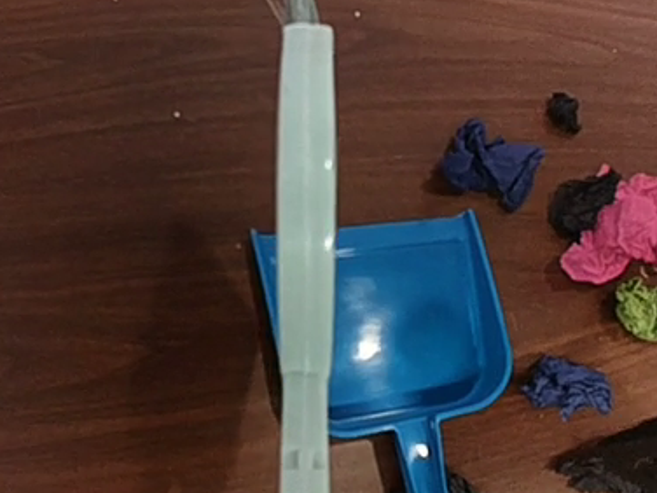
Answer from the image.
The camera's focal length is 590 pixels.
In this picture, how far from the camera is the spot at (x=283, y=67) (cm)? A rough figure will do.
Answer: 11 cm
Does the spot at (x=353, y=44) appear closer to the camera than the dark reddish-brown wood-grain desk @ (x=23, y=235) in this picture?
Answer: no
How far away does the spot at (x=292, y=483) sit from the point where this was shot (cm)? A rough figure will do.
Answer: 9 cm
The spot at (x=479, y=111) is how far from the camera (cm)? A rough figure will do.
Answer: 37 cm
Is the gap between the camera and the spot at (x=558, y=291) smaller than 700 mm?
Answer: yes
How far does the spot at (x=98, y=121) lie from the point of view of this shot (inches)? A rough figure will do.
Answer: 13 in
